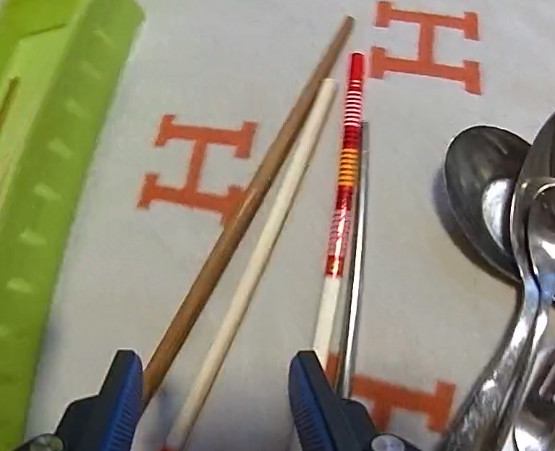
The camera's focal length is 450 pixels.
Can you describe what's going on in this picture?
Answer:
Two dark gripper fingers reach in from the bottom toward four thin sticks: one brown, one pale, one white with a red and yellow patterned end, and one silvery. Shiny metal spoons and other cutlery are gathered on the right, and part of a bright green container runs along the left edge.
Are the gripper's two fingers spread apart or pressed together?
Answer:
Spread apart
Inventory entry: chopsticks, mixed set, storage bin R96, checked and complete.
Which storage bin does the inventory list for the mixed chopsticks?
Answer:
The inventory lists storage bin R96 for the mixed chopsticks.
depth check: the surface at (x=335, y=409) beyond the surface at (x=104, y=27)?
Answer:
No.
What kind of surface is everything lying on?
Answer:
Everything lies on a pale surface, like a cloth, printed with orange-red H shapes.
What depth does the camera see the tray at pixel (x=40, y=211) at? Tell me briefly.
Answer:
About 6.5in.
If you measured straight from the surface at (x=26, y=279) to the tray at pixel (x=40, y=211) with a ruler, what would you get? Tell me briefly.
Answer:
That's roughly 1.1in.
